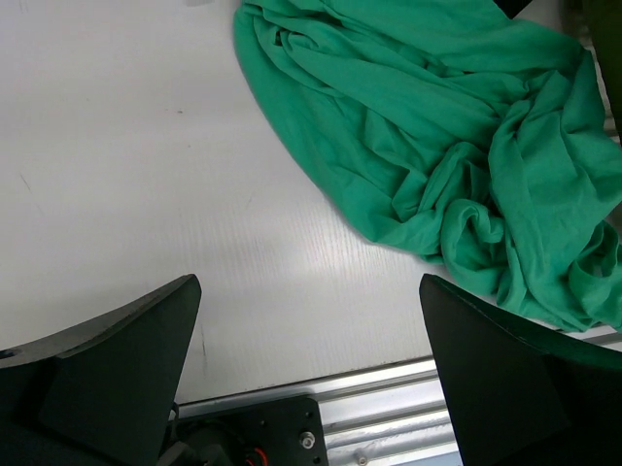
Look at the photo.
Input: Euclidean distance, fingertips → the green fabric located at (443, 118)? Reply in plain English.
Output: Distance from the fingertips to the green fabric located at (443, 118): 0.254 m.
